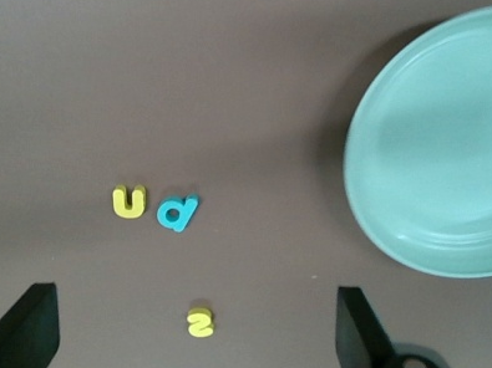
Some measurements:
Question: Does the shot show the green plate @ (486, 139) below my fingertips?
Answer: no

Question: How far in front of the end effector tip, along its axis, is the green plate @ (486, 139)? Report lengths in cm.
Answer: 18.3

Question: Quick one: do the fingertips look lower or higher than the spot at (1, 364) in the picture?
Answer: higher

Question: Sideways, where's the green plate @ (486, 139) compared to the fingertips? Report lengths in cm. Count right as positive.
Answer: +19.4

